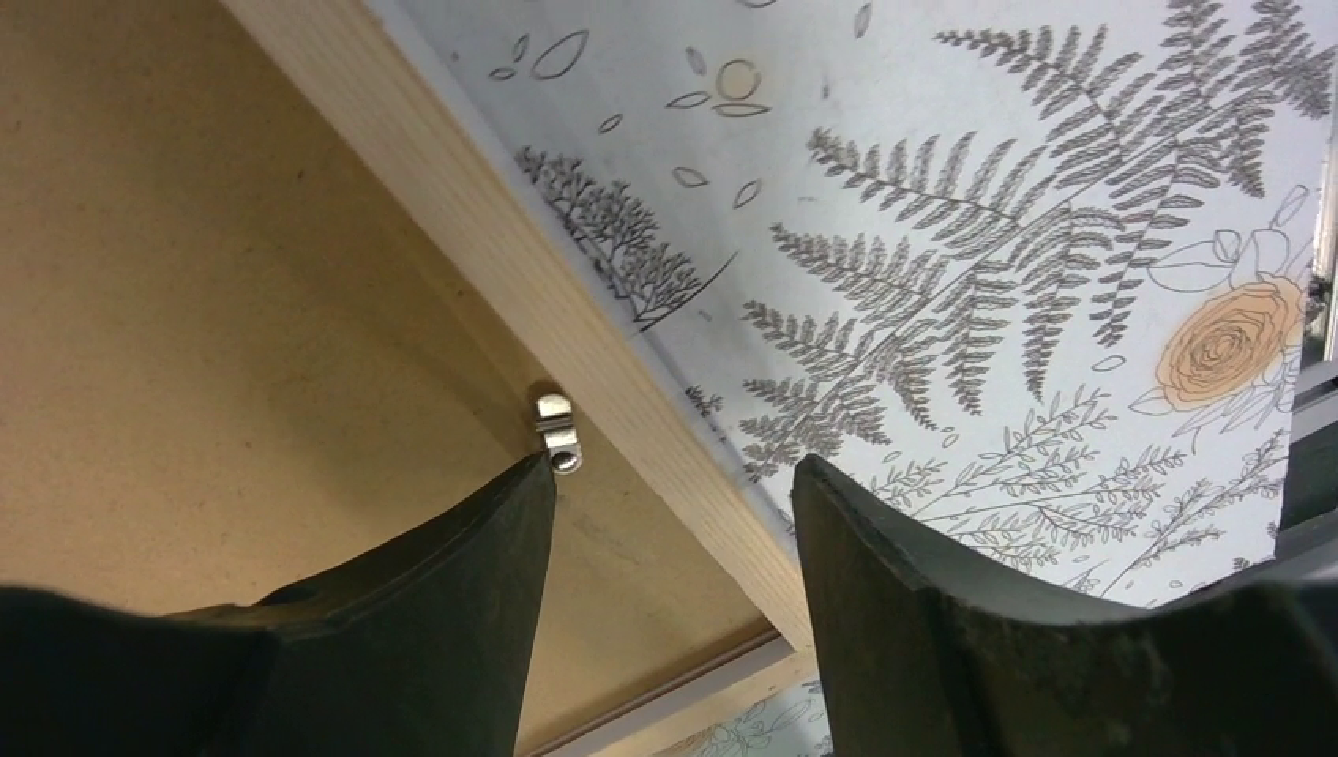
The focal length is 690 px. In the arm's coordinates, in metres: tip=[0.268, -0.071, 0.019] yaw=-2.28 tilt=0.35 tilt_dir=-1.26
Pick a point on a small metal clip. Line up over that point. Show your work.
Small metal clip: at (554, 406)
Going straight down, the gripper lands at: (671, 470)
Error right in the image ~ -0.023 m
Error up in the image ~ 0.017 m
Image right, in the arm's axes = (cos(yaw), sin(yaw)) = (cos(-2.28), sin(-2.28)) = (-0.651, -0.759)
Image up, in the arm's axes = (-sin(yaw), cos(yaw)) = (0.759, -0.651)
Move = error right * image right + error up * image up = -0.023 * (-0.651, -0.759) + 0.017 * (0.759, -0.651) = (0.028, 0.006) m
Target = tip + move = (0.268, -0.071) + (0.028, 0.006) = (0.296, -0.065) m
Distance to move = sqrt(0.028**2 + 0.006**2) = 0.029 m
Lined up before moving (within 0.02 m)? 0.029 >= 0.02, so no
